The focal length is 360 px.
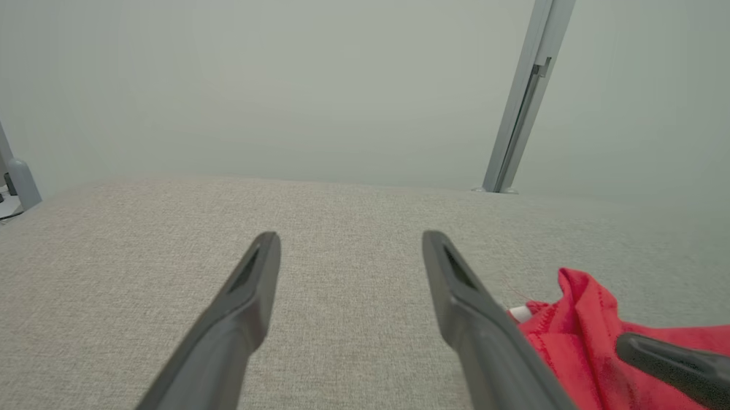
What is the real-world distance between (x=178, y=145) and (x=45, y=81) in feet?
0.841

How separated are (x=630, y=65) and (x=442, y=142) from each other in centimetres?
37.3

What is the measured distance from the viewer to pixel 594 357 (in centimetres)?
16.9

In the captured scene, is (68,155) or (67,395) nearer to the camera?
(67,395)

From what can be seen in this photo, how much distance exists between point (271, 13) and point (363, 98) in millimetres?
212

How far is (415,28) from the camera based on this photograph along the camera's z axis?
2.054 ft

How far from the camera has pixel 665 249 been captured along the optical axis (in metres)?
0.350

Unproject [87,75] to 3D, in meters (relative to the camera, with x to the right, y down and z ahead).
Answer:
(-0.506, -0.238, 0.636)

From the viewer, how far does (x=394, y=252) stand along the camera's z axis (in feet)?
1.005

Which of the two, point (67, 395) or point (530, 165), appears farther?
point (530, 165)

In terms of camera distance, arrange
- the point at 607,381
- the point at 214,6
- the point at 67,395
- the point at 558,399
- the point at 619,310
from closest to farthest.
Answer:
the point at 558,399
the point at 607,381
the point at 67,395
the point at 619,310
the point at 214,6

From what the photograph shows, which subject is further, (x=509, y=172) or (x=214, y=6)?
(x=509, y=172)

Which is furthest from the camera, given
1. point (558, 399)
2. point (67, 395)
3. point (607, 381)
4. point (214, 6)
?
point (214, 6)

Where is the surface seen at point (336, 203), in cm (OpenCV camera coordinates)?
(-3.0, -0.2, 38.3)

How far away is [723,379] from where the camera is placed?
12.5cm

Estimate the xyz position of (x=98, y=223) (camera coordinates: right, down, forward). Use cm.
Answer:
(-24.8, 1.7, 32.4)

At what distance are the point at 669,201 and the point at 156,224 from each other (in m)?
0.997

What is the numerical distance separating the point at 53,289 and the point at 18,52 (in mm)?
637

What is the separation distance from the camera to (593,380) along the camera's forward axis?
161 millimetres

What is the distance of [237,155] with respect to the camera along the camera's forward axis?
72.1 cm

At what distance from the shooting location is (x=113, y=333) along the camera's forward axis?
213mm

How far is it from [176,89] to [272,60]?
19.0 centimetres

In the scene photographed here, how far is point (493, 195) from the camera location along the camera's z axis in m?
0.429
